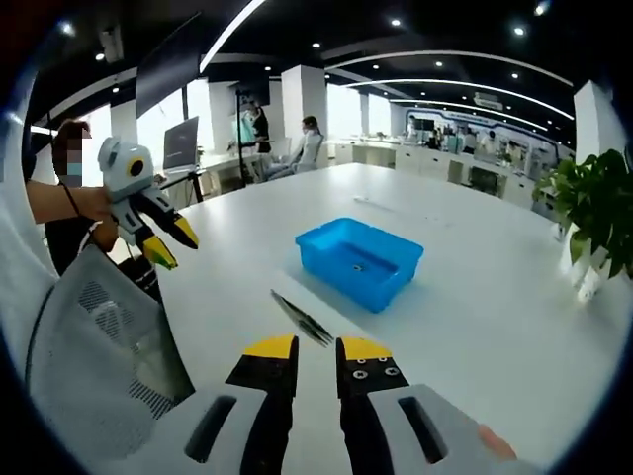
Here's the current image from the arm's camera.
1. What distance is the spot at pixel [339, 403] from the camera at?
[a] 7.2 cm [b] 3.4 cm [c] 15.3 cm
[c]
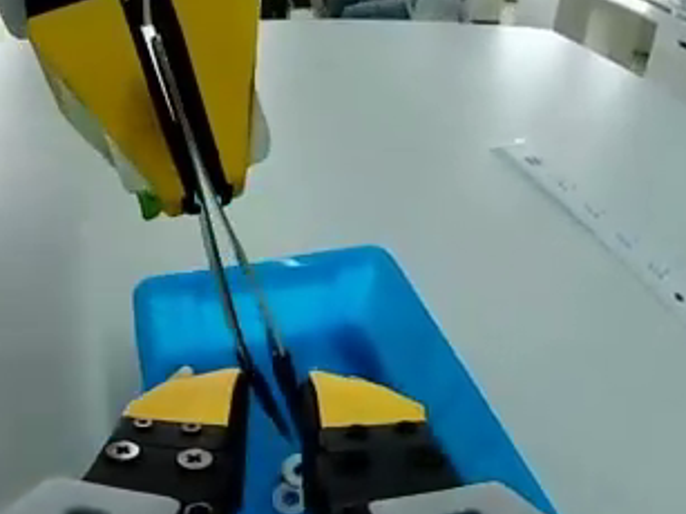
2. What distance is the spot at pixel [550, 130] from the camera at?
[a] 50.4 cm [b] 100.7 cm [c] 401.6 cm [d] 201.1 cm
[a]
